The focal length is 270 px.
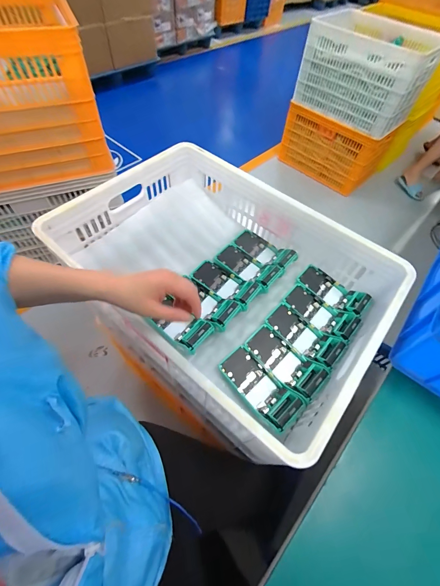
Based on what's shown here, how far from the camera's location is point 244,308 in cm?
62.6

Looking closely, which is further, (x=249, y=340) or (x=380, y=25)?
(x=380, y=25)

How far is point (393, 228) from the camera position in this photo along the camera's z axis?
2183mm

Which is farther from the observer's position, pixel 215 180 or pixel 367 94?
pixel 367 94

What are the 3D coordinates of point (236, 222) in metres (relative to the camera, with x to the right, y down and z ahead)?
(0.049, -0.210, 0.813)

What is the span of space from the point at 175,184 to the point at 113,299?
1.707 feet

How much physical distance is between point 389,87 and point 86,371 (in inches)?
87.82

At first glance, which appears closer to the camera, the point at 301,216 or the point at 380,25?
the point at 301,216

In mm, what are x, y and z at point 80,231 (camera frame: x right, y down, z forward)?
(-331, -147, 646)

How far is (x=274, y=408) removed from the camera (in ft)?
1.695

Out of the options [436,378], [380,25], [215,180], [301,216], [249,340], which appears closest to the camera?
[436,378]

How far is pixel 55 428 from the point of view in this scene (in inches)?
10.23

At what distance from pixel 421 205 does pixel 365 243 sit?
203.6cm

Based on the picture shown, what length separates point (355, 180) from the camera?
1.962 meters

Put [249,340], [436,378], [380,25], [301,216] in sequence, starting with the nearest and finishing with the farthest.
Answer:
[436,378]
[249,340]
[301,216]
[380,25]

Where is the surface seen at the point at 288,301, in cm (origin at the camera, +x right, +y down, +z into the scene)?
(16.3, 2.1, 65.2)

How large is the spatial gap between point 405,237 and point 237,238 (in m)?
1.942

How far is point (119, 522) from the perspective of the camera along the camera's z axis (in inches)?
13.22

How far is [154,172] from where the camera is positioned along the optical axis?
71.2 cm

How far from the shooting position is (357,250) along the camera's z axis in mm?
620

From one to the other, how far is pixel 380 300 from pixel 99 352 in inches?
45.23

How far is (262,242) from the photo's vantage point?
790mm

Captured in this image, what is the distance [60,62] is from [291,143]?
1.804 metres
